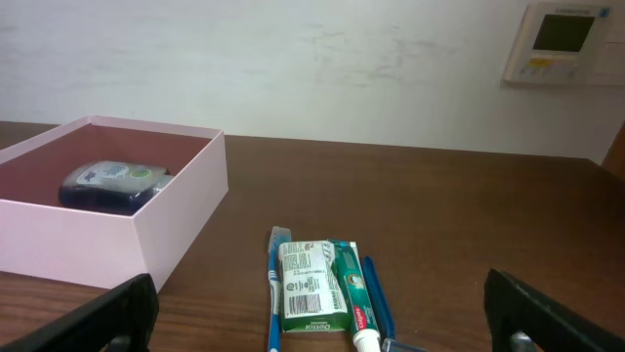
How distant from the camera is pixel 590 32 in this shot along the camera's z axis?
520 millimetres

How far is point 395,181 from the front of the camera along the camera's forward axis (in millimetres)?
506

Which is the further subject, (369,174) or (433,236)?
(369,174)

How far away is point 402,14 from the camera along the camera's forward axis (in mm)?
515

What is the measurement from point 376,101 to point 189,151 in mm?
346

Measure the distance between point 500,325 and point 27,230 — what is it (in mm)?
325

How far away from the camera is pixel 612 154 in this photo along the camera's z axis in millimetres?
627

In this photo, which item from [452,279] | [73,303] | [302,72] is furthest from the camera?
[302,72]

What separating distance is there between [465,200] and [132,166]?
1.513 feet

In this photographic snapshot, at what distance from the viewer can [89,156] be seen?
0.417 meters

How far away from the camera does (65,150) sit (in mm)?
384

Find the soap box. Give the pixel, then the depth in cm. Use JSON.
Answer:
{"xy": [311, 285], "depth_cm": 27.0}

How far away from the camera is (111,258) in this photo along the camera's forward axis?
26.1cm

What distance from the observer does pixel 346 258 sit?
0.325 metres

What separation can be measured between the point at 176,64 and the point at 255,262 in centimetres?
40.9

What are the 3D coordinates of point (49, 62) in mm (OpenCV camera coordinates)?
(-466, -202, 561)

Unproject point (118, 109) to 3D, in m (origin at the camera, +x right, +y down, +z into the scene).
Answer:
(-0.367, -0.126, 0.603)

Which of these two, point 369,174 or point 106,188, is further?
point 369,174
